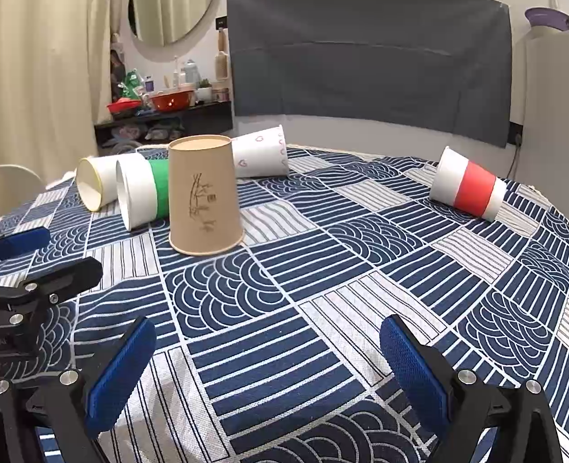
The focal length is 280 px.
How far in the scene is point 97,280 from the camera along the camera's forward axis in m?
0.133

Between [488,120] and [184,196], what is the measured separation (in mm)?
1088

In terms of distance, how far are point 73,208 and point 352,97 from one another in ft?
3.130

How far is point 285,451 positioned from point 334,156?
458 millimetres

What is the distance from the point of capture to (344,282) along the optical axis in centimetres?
19.2

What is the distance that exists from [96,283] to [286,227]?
172mm

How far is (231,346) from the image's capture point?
0.144 metres

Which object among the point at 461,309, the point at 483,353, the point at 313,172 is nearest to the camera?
the point at 483,353

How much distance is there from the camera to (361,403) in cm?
11.3

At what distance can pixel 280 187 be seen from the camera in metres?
0.350

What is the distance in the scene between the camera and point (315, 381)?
0.410 ft

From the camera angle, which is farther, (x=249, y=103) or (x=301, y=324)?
(x=249, y=103)

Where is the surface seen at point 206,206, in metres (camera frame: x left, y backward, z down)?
(0.058, -0.203, -0.019)

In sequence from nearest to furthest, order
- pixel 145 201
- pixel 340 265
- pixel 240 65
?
pixel 340 265, pixel 145 201, pixel 240 65

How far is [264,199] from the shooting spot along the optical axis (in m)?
0.315

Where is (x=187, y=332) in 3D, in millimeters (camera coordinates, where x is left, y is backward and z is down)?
(57, -150, 60)

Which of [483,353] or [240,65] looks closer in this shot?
[483,353]

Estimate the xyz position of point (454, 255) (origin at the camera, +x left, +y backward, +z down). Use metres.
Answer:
(-0.154, -0.217, 0.020)

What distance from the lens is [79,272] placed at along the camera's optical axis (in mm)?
121

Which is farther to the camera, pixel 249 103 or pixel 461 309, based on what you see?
pixel 249 103

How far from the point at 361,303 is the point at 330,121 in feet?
3.184

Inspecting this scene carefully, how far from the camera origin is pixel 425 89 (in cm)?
81.9

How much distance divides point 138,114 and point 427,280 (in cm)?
123.4
